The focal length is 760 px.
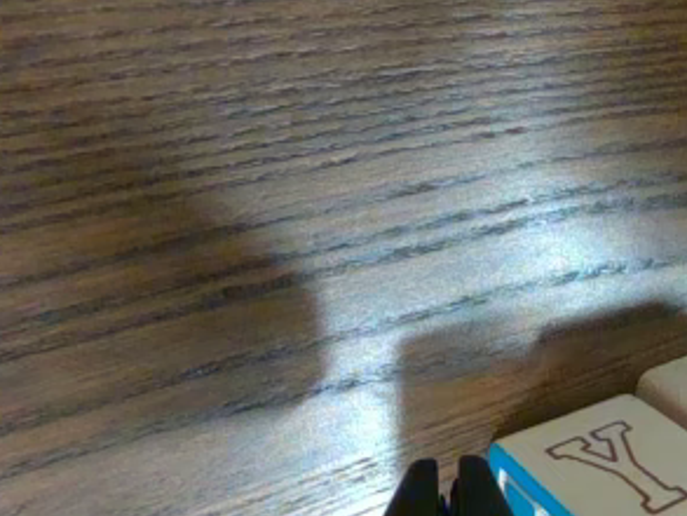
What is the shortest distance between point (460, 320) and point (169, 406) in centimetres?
4.2

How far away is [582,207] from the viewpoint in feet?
0.38

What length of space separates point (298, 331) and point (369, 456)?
25 millimetres

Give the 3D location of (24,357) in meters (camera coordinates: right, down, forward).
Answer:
(-0.034, 0.011, 0.089)

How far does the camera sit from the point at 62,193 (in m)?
0.08

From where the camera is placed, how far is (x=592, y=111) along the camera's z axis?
4.28 inches

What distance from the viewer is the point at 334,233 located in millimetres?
99

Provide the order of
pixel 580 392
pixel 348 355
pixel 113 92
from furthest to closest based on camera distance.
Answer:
pixel 580 392, pixel 348 355, pixel 113 92

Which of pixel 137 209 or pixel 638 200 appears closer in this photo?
pixel 137 209

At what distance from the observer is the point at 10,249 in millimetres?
84

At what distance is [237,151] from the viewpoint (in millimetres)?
90

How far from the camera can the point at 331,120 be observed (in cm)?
9.3

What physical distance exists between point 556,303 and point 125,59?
0.07 metres

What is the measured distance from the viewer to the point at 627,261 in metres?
0.12

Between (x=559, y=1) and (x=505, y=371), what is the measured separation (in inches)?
2.25

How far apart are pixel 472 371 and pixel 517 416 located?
14 mm

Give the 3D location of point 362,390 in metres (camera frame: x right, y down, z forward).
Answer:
(0.003, 0.019, 0.109)

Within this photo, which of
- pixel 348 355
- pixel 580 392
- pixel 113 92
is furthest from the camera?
pixel 580 392

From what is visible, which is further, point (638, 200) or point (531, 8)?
point (638, 200)

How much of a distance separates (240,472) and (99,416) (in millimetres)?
21

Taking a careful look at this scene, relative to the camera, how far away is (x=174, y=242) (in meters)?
0.09

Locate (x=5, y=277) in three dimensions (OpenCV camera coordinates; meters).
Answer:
(-0.034, 0.002, 0.085)

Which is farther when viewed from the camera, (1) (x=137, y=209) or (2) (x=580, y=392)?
(2) (x=580, y=392)
